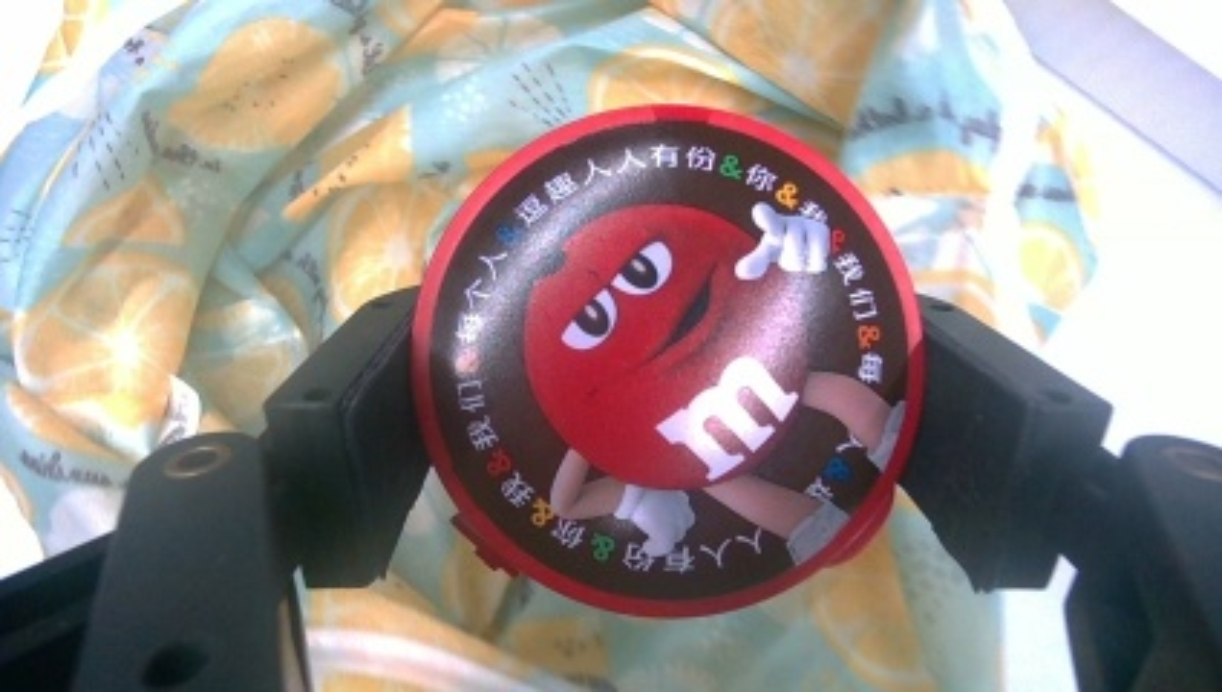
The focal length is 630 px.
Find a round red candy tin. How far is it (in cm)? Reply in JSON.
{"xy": [667, 367], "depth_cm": 8.7}
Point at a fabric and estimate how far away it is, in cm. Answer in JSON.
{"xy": [234, 188], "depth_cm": 17.4}
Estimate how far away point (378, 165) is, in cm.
16.5
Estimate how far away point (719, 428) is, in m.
0.09
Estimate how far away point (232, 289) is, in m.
0.18
